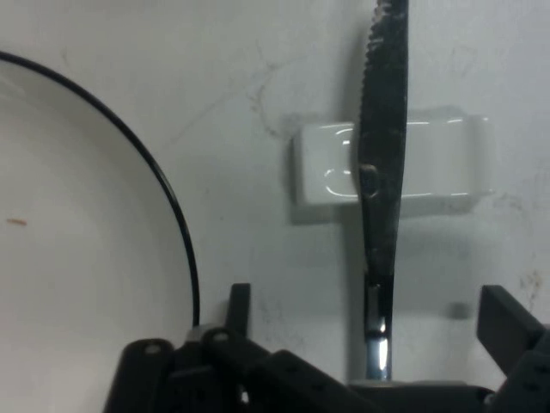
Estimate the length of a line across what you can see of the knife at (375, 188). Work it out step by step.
True size: about 1.6 cm
Opposite edges: (358, 188), (402, 190)
Size in pixels = sqrt((402 - 358)^2 + (190 - 188)^2) = 44 px
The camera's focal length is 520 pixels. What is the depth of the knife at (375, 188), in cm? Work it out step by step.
Depth = focal length * true size / size in pixels = 520 * 1.6 / 44 = 18.9 cm
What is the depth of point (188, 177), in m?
0.203
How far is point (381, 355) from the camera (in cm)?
19.6
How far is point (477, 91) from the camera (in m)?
0.207
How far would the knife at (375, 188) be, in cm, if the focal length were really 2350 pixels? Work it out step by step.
Depth = focal length * true size / size in pixels = 2350 * 1.6 / 44 = 85.5 cm
